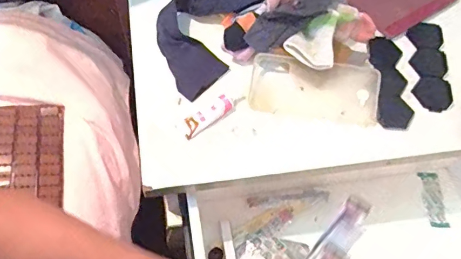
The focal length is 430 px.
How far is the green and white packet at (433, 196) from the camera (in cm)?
69.2
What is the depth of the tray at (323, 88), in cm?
57.7
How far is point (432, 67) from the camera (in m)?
0.607
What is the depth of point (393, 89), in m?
0.588
